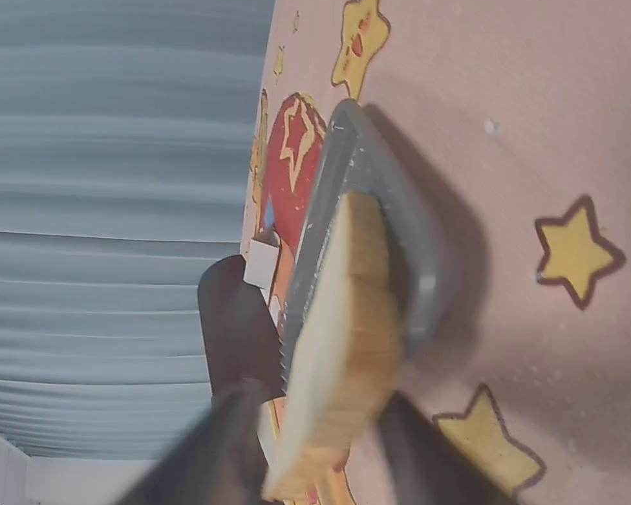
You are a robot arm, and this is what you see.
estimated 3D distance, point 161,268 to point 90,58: 30.1 inches
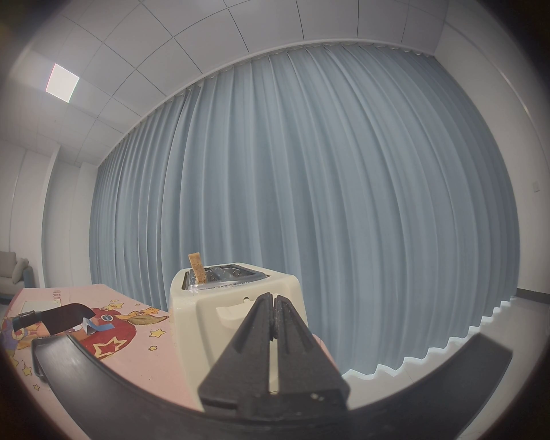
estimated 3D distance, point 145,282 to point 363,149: 77.0 inches
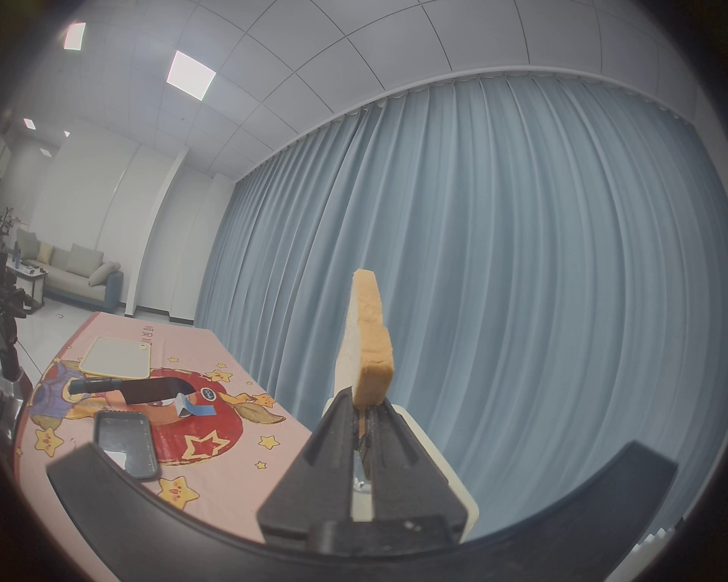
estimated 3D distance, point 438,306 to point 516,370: 14.7 inches
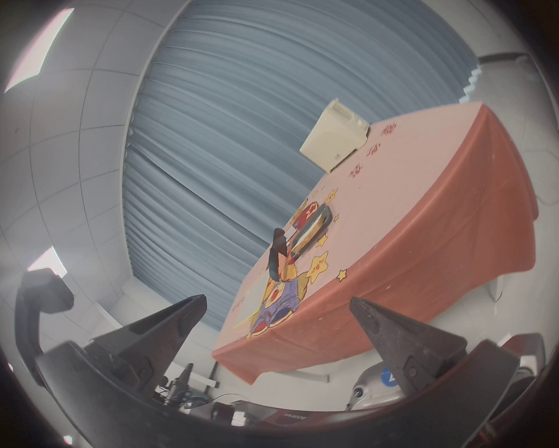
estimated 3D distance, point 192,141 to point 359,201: 56.2 inches
